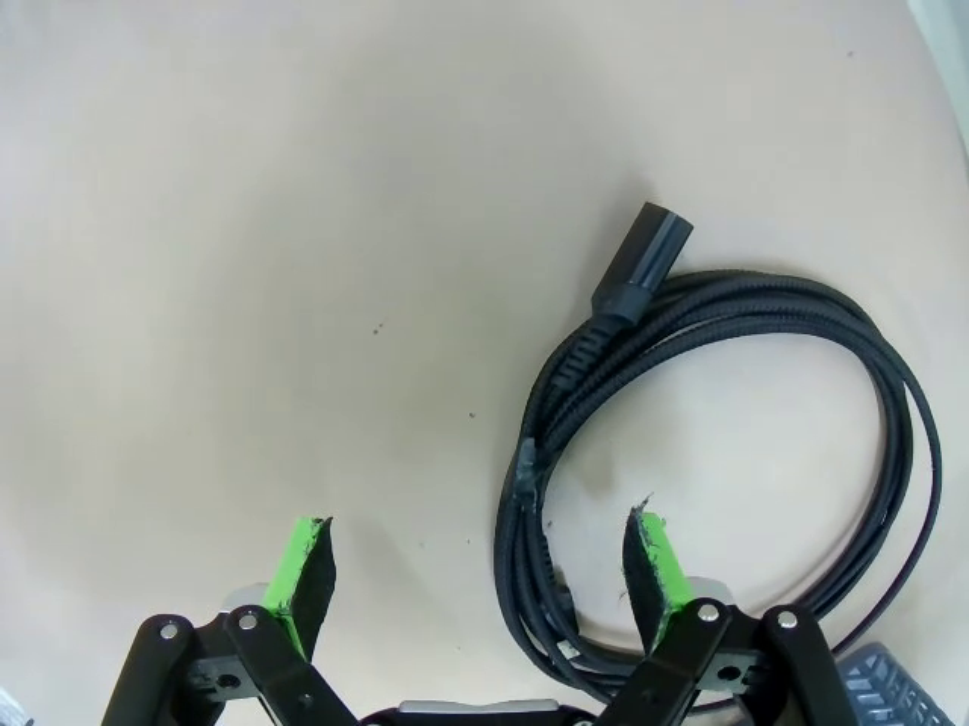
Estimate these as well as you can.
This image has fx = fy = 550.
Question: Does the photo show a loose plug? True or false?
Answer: True.

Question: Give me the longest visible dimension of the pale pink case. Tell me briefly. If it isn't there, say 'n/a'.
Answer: n/a

